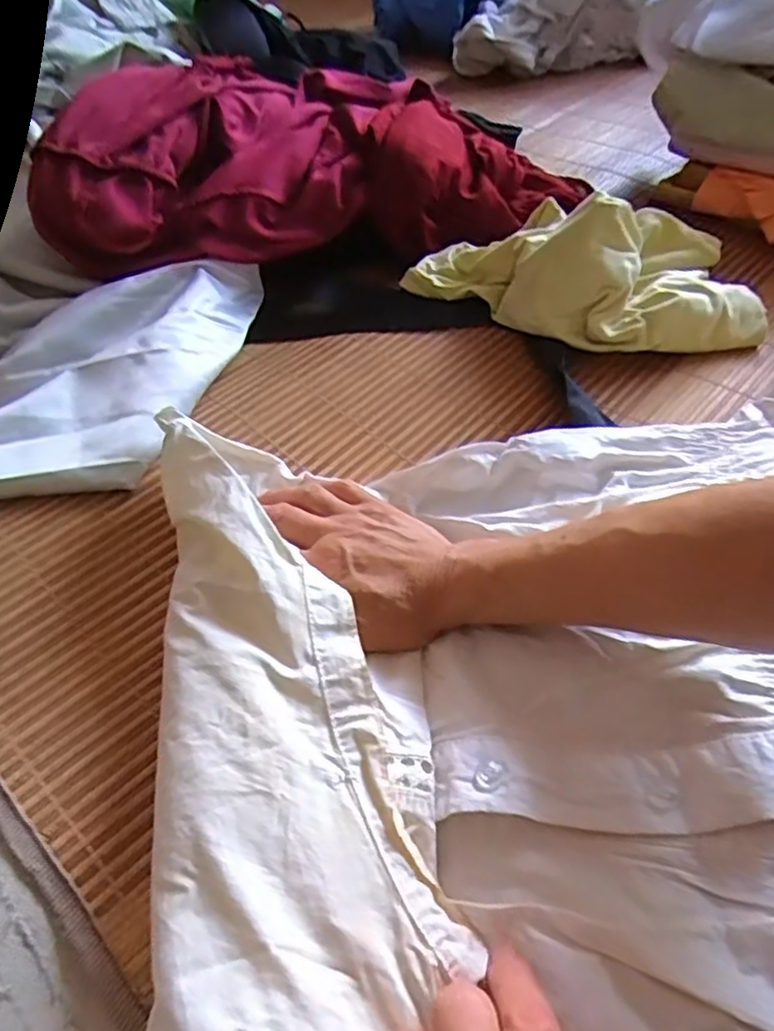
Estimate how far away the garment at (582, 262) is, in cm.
50.0
